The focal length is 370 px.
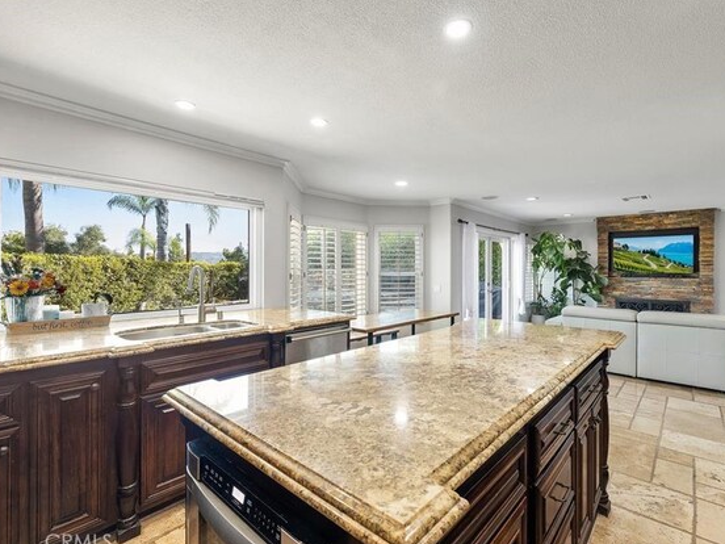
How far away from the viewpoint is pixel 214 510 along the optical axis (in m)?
0.96

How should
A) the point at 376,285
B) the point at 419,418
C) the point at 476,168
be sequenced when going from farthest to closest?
the point at 376,285
the point at 476,168
the point at 419,418

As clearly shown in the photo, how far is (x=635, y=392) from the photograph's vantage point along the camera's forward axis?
156 inches

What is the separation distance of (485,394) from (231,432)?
0.73m

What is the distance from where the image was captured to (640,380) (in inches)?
170

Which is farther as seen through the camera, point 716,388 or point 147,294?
point 716,388

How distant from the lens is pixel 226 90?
2331 mm

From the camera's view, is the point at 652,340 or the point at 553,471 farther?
the point at 652,340

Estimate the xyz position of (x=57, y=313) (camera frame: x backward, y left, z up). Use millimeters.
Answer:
(-2425, 1897, -259)

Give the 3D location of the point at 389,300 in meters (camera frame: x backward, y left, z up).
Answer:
(-6.00, -0.46, -0.46)

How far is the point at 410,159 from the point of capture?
3697 millimetres

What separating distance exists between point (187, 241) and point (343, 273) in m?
2.54

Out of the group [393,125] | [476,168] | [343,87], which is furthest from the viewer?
[476,168]

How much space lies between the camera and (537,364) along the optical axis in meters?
1.46

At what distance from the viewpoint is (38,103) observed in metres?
2.47

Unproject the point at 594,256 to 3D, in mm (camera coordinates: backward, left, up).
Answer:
(-7832, -5137, 334)

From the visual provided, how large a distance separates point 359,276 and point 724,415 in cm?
444

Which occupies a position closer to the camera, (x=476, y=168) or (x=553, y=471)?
(x=553, y=471)

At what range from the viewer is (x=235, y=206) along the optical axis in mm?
3557

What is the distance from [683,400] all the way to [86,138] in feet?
19.2

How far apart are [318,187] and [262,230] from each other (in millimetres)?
1525

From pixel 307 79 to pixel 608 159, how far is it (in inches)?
123

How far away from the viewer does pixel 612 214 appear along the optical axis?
726 centimetres
